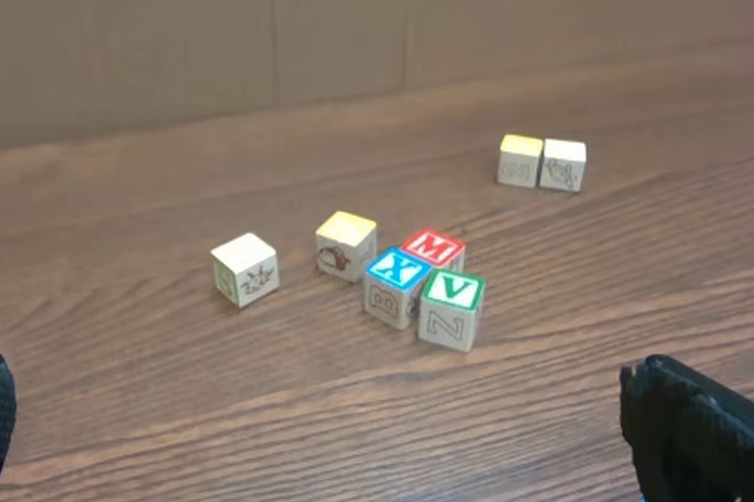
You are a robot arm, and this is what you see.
Would the small red-framed wooden cube at 431,247 have to move leftward in the image to sit directly above or below the whitish block at 245,256?
=> Yes.
Would 'it's to the right of the whitish block at 245,256' be a correct hint for locating the small red-framed wooden cube at 431,247 in this photo?
=> Yes.
